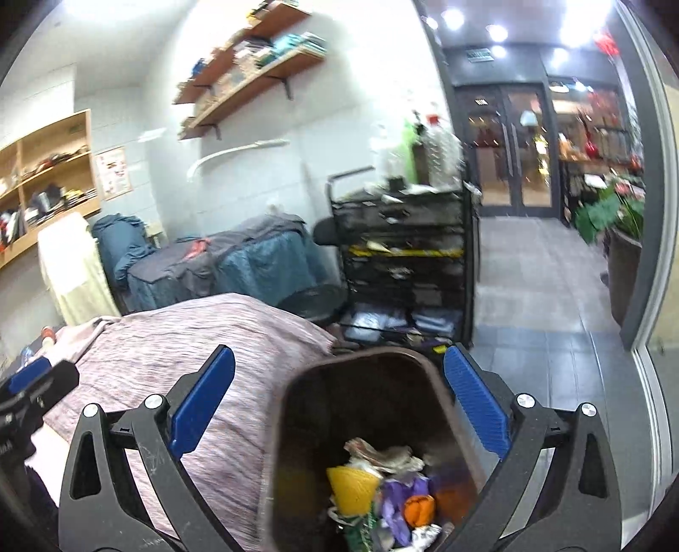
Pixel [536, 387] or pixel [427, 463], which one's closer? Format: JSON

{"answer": "pixel [427, 463]"}

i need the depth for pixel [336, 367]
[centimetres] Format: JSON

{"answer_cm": 35.4}

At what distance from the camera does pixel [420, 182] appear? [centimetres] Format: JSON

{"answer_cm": 62.0}

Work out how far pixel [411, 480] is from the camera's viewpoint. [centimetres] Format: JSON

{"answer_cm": 33.5}

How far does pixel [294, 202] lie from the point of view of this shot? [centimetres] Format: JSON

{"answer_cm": 136.8}

